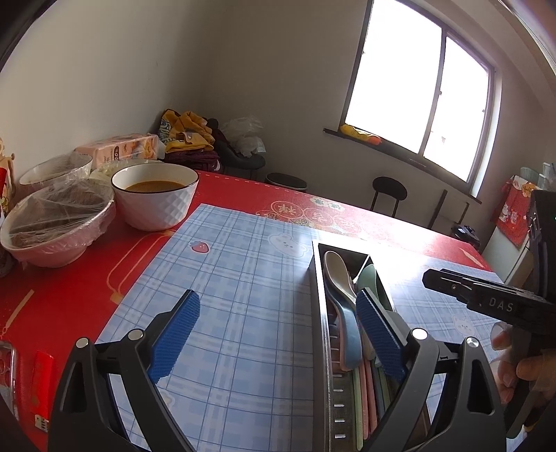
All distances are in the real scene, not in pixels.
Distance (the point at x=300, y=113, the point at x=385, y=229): 89cm
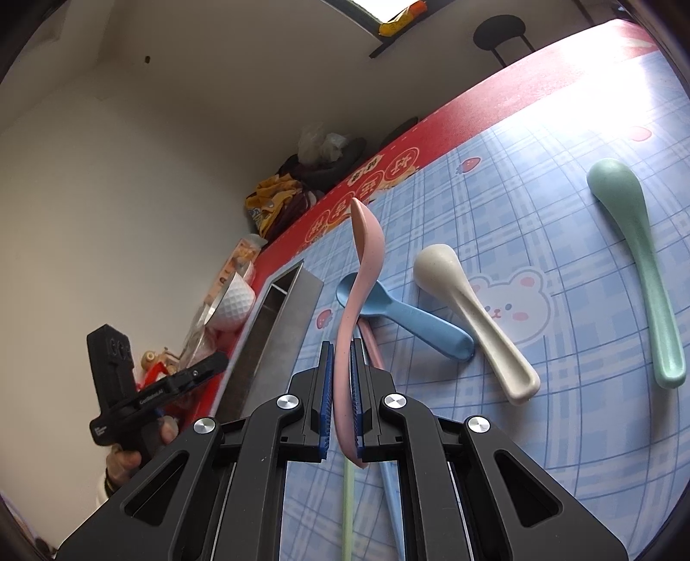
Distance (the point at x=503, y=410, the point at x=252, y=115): 149cm
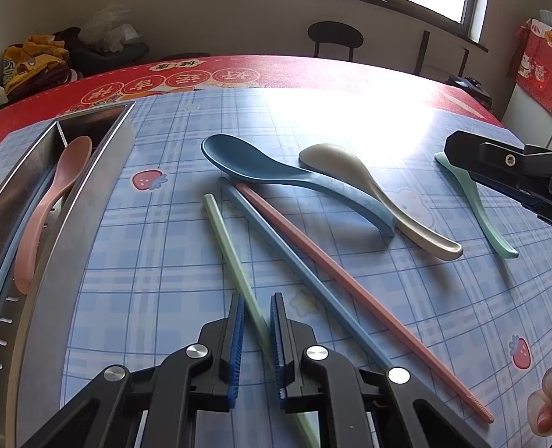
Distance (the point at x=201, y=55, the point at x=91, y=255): 109cm
